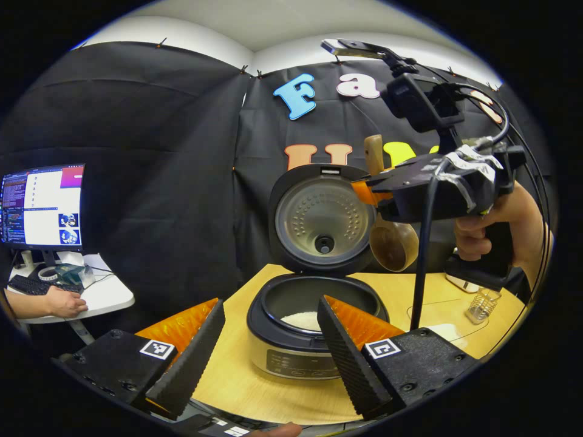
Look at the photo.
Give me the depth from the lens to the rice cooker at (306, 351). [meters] 0.166 m
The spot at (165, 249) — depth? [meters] 0.694 m
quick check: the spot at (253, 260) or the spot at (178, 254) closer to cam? the spot at (178, 254)
